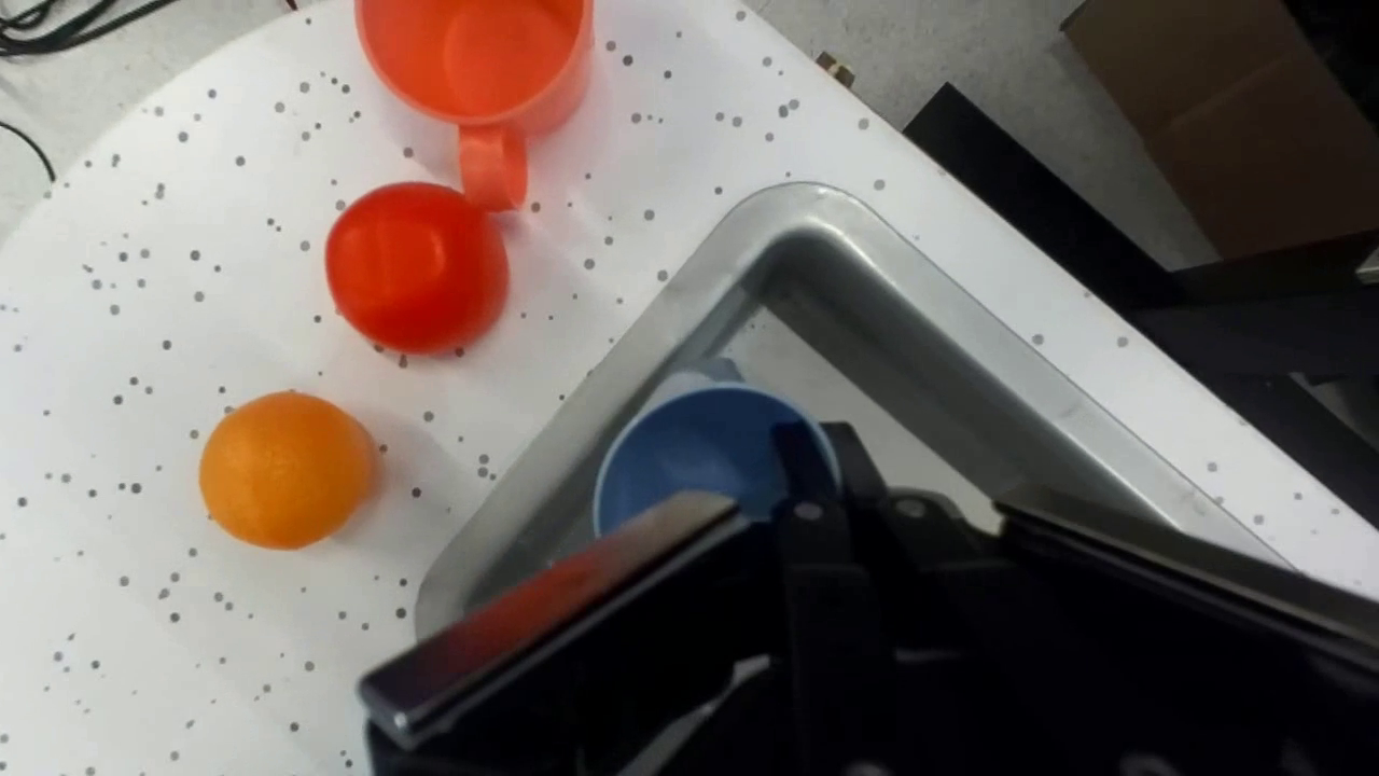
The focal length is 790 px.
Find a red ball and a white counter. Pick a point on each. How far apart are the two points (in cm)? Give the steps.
Red ball: pixel (416, 267), depth: about 19.6 cm
White counter: pixel (129, 603), depth: about 23.7 cm
Gap in the image plane: about 13.8 cm
Depth gap = 23.7 - 19.6 = 4.1 cm
Distance = sqrt(gap in the image plane^2 + depth gap^2) = sqrt(13.8^2 + 4.1^2) = 14.4 cm
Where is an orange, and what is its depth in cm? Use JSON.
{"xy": [282, 469], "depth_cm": 20.2}
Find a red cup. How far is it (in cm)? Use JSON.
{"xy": [474, 54], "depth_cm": 22.4}
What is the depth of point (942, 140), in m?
0.762
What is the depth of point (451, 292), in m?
0.199
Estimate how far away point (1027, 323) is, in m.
0.224
